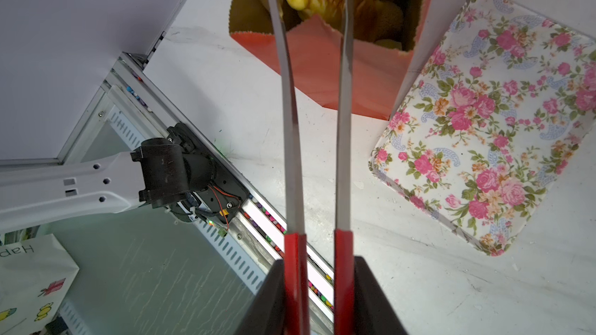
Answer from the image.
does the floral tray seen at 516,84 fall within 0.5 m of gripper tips yes
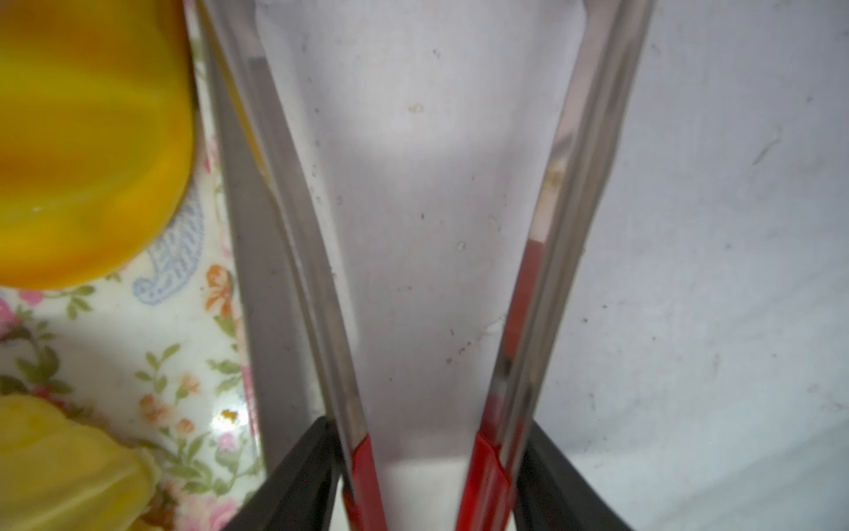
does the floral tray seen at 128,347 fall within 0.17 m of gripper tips yes
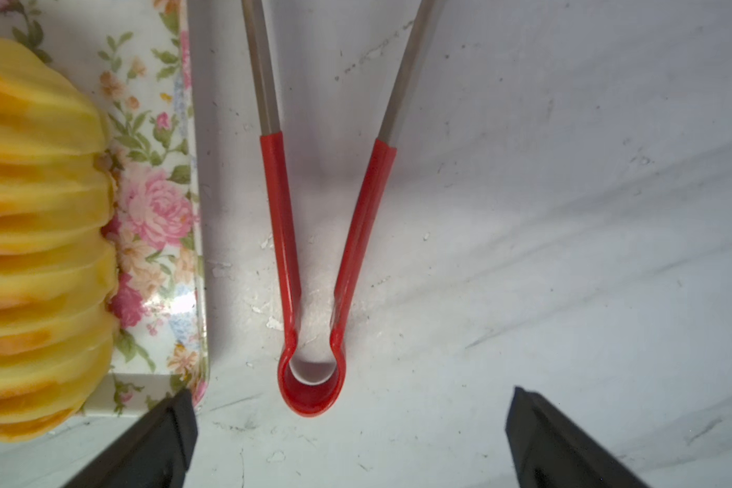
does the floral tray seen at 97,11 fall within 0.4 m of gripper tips yes
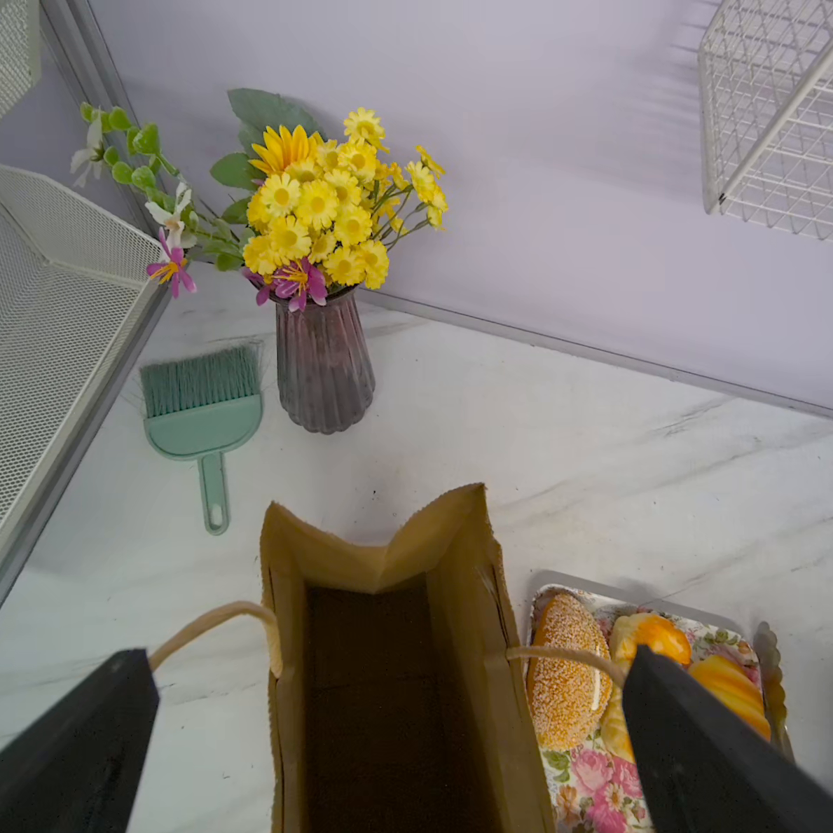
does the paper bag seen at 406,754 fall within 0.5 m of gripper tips yes
